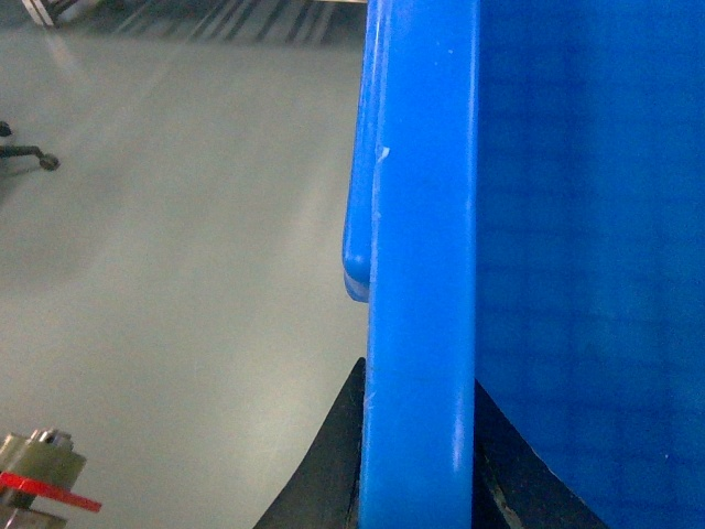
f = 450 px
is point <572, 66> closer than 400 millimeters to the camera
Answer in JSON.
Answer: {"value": true}
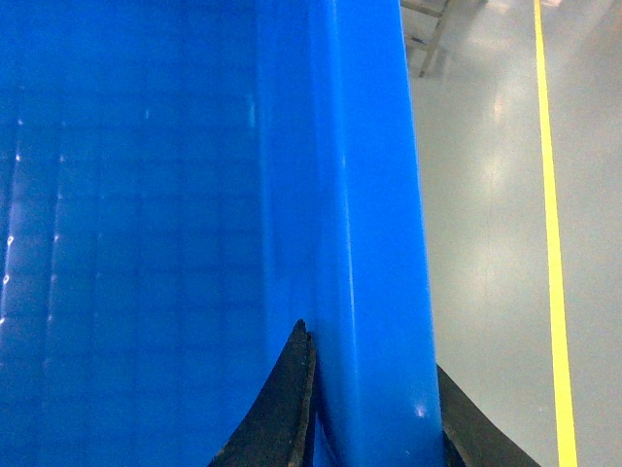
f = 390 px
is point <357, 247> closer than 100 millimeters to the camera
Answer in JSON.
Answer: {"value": true}
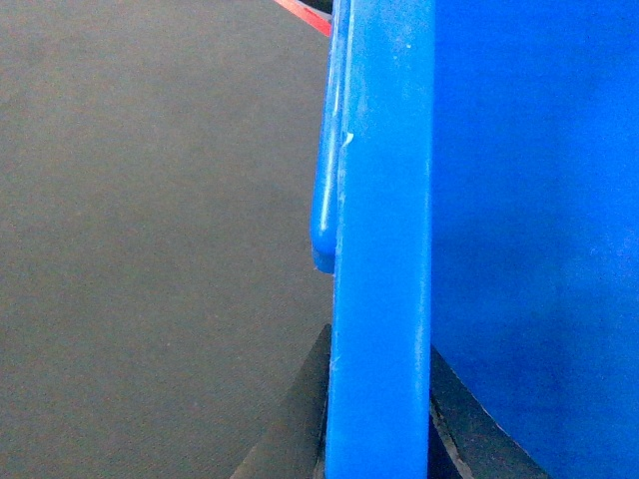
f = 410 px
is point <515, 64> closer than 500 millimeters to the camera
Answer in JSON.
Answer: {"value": true}
